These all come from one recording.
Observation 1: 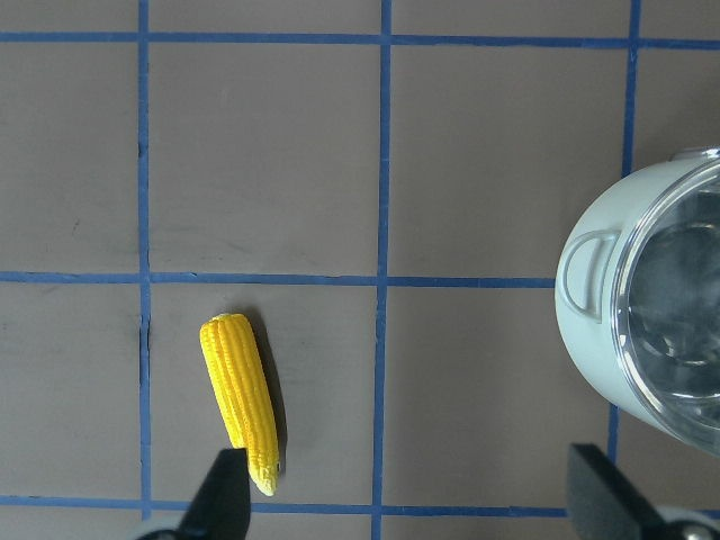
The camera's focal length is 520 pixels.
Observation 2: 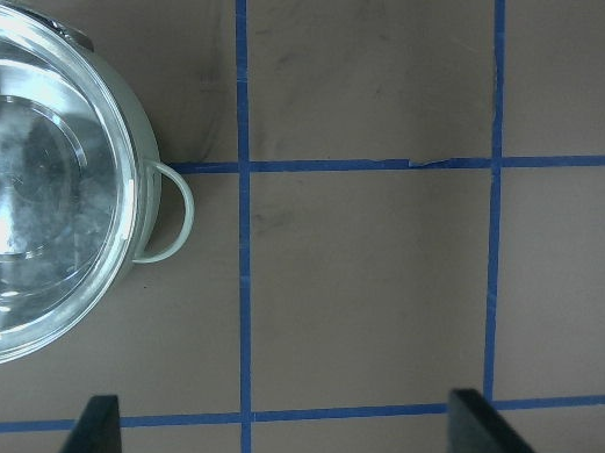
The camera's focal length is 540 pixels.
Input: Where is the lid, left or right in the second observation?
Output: Left.
